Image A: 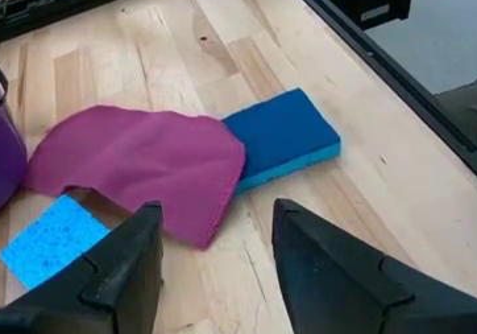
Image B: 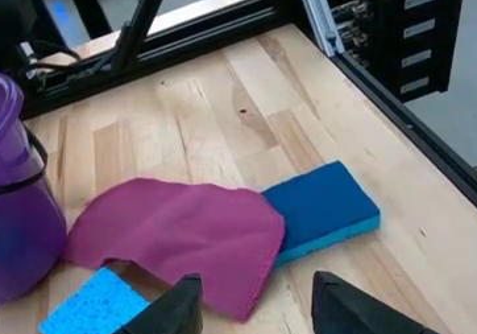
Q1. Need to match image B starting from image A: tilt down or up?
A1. up

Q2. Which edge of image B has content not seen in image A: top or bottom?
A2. top

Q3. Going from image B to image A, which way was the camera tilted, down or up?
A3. down

